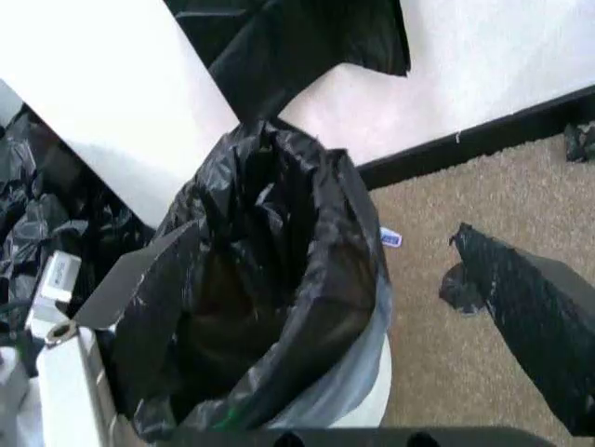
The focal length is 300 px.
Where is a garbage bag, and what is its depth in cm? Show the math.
Location: (263, 50)
Edges: (203, 60), (409, 60)
Size in the image = 409 - 203 = 206 px
Physical size ≈ 28.1 cm
Distance = focal length · physical size / size in the image = 300 · 28.1 / 206 = 40.9 cm
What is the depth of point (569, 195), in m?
0.423
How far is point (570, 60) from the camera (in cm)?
40.9
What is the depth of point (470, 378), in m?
0.388
